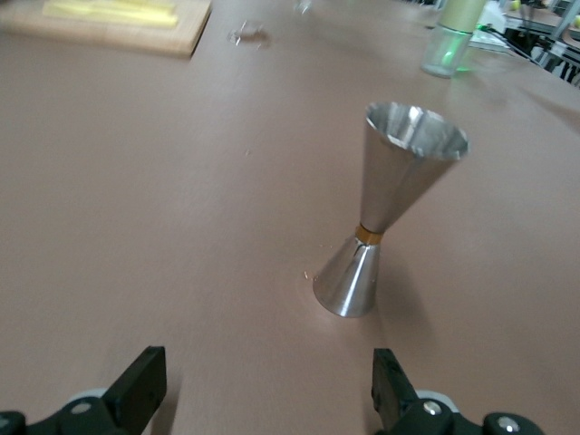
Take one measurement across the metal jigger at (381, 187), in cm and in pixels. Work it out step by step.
Real size ≈ 12.3 cm
Opposite edges: (316, 294), (429, 111)
Apparent size = √((429 − 316)² + (294 − 111)²) = 215 px
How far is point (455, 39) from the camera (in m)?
0.642
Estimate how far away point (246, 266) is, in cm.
22.6
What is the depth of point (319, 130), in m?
0.396
